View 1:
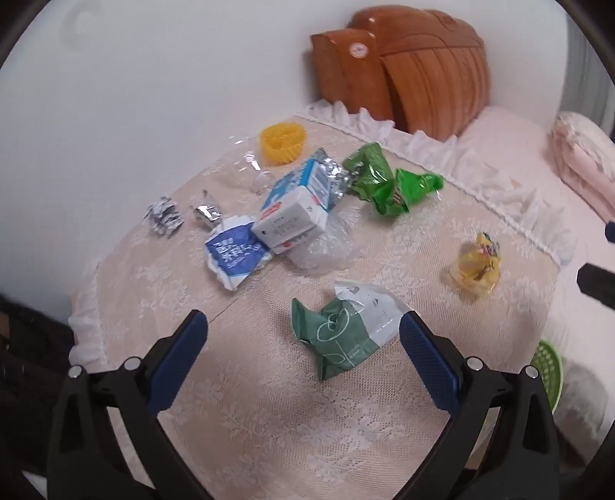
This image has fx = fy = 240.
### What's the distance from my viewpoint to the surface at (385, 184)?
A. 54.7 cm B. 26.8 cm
B

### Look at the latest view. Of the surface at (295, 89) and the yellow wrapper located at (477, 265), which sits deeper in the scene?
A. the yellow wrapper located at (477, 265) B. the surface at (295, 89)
B

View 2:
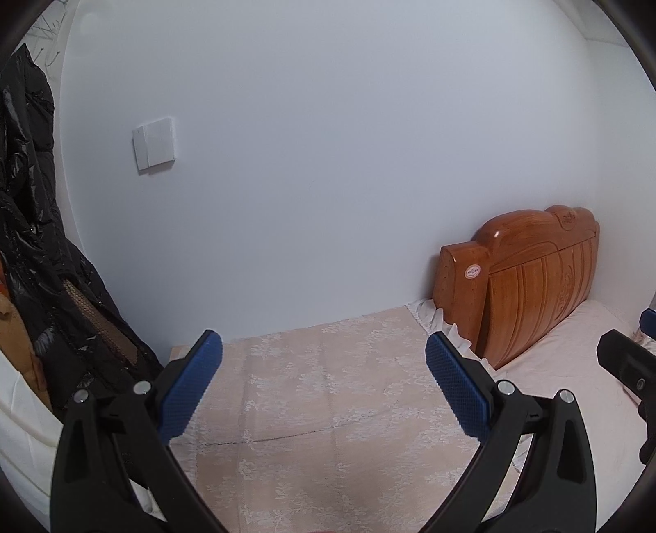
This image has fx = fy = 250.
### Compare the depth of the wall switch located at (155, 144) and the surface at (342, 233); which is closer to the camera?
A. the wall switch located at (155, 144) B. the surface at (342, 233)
A

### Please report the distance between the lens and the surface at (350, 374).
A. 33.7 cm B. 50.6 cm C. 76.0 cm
B

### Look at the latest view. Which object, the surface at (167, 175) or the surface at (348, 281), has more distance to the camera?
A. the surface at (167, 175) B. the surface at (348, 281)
B

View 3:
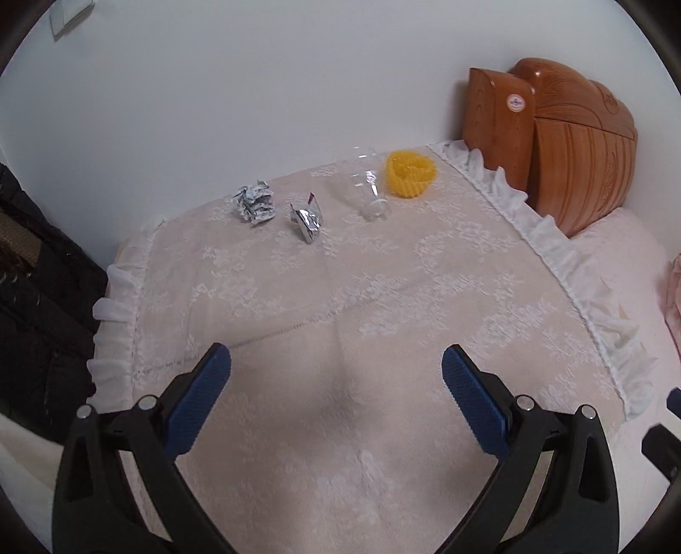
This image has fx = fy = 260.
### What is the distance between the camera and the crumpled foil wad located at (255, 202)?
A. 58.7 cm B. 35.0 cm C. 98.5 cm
B

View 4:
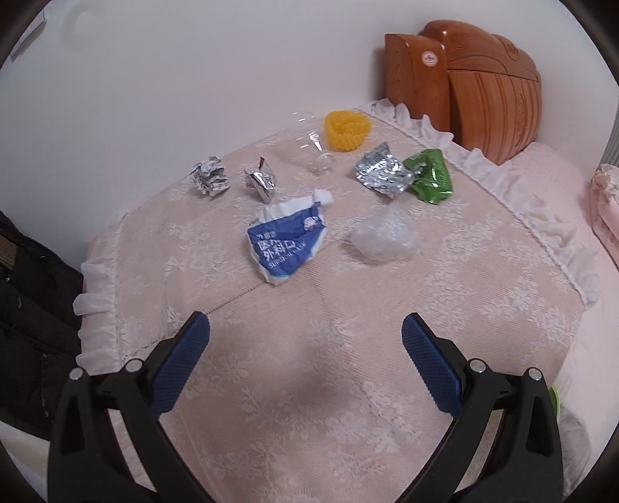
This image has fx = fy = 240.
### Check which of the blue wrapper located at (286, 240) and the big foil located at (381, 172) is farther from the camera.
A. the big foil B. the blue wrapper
A

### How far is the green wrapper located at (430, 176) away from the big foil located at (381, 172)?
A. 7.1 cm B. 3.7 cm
A

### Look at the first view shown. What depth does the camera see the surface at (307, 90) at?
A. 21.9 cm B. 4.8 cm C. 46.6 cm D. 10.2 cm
C

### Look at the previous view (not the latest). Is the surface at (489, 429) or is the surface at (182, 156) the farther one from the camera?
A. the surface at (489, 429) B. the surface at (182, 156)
B

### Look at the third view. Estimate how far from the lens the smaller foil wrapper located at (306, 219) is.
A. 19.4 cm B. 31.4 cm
B

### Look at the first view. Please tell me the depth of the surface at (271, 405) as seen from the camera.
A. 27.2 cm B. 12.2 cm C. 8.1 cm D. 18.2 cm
D

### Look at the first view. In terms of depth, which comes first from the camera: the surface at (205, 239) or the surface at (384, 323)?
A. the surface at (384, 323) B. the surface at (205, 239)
A

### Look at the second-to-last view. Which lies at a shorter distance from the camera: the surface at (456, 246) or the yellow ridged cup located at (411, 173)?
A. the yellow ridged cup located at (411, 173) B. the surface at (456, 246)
B

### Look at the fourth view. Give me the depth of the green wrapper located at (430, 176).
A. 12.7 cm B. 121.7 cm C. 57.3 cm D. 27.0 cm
D

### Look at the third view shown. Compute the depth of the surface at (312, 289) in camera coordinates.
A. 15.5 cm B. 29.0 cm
B

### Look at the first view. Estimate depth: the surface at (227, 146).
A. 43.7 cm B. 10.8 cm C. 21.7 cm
A

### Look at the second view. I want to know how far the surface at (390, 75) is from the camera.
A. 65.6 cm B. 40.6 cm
B

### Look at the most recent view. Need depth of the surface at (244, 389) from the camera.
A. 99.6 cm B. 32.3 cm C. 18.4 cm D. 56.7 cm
C

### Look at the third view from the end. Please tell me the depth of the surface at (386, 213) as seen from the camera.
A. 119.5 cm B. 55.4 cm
B

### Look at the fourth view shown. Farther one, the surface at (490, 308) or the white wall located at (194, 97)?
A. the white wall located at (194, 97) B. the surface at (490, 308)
A

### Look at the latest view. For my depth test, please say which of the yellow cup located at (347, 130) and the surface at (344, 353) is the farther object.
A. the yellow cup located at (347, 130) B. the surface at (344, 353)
A

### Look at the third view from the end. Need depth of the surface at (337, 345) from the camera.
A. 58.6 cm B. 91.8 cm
A

